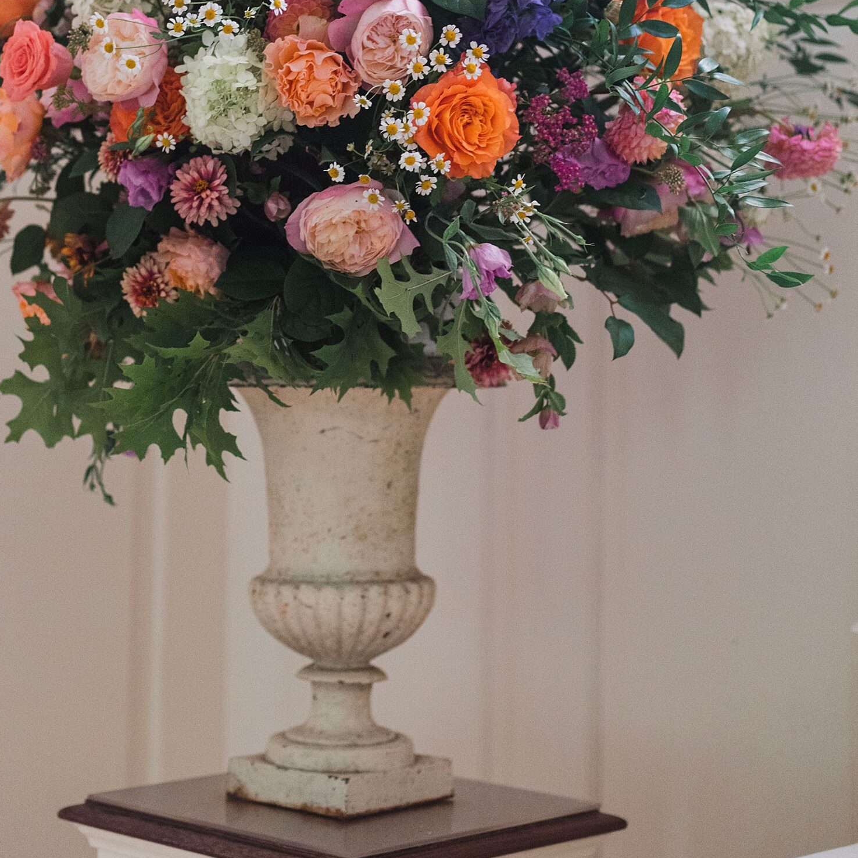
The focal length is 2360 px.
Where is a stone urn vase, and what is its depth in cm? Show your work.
Position in the image: (340, 593)
Edges: (340, 816), (352, 390)
Size in pixels = √((352 − 340)² + (816 − 390)²) = 426 px
Physical size ≈ 30.0 cm
Depth = focal length × physical size ÷ size in pixels = 2360 × 30.0 ÷ 426 = 166.2 cm
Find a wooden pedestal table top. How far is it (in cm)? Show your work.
Position in the image: (345, 839)
Edges: (59, 816), (626, 825)
Size in pixels = √((626 − 59)² + (825 − 816)²) = 567 px
Physical size ≈ 39.2 cm
Depth = focal length × physical size ÷ size in pixels = 2360 × 39.2 ÷ 567 = 163.2 cm
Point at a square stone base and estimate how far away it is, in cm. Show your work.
Position in the image: (340, 785)
Edges: (227, 785), (453, 788)
Size in pixels = √((453 − 227)² + (788 − 785)²) = 226 px
Physical size ≈ 15.9 cm
Depth = focal length × physical size ÷ size in pixels = 2360 × 15.9 ÷ 226 = 166.0 cm
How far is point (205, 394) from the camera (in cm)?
154.9
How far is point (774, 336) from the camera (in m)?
1.895
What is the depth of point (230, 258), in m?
1.599
